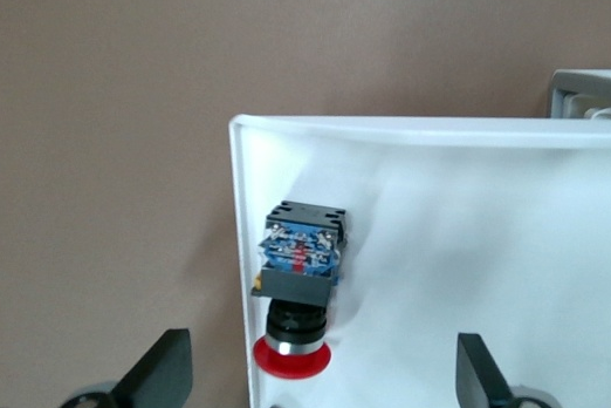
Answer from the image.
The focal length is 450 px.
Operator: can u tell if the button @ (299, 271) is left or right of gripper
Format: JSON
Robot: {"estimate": "left"}
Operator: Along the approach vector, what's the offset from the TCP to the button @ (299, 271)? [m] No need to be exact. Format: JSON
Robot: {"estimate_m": 0.04}
